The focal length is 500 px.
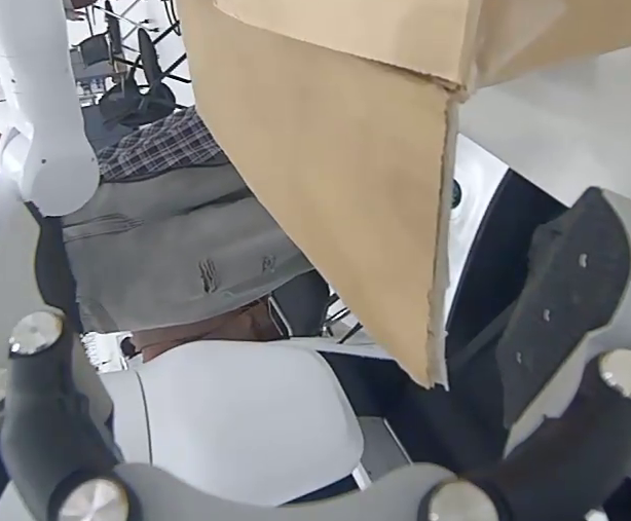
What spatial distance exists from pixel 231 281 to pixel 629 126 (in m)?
0.697

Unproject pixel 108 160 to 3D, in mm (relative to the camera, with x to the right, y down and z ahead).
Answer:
(-382, -178, 862)

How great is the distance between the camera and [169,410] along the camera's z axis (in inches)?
17.70

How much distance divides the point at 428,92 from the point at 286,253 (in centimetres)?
77.2

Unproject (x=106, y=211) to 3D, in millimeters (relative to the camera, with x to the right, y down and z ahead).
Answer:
(-365, -83, 830)

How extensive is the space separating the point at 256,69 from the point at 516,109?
0.172 m

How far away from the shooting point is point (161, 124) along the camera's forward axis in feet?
2.903

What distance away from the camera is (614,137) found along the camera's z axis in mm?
253

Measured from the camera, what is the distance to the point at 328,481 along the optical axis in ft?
1.536

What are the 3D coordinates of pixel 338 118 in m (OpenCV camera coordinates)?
(0.007, -0.051, 0.175)

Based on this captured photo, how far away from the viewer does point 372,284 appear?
0.202 metres

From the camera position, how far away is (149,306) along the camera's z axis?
83.2 cm

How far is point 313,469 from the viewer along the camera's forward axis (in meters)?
0.462

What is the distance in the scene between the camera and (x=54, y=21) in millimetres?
463

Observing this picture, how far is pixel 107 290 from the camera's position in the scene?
2.702 feet
